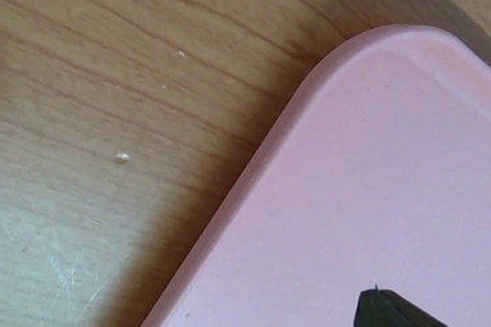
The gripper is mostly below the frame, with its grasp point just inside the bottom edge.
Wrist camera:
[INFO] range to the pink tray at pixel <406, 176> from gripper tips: 114 millimetres
